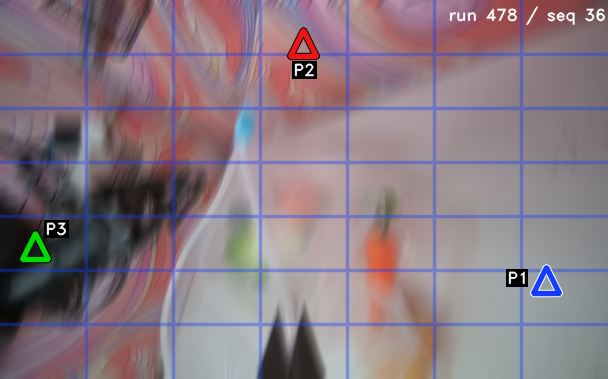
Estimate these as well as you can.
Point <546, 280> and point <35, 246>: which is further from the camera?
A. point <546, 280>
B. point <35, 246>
A.
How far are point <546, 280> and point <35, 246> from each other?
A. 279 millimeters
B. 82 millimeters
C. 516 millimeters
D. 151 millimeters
C.
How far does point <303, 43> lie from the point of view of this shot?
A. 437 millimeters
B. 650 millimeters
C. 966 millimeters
A.
